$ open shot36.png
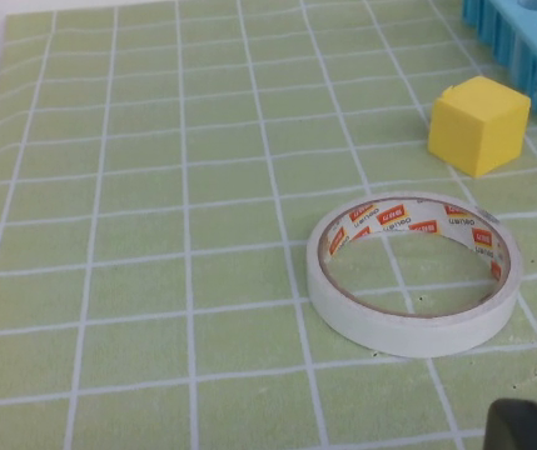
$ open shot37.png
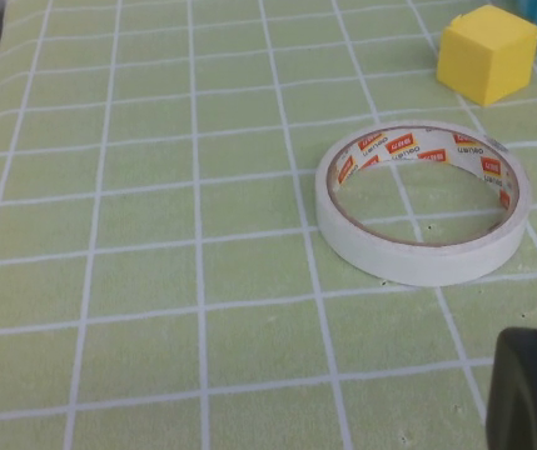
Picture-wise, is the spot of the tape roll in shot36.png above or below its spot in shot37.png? Below
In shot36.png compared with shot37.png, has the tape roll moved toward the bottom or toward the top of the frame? Toward the bottom
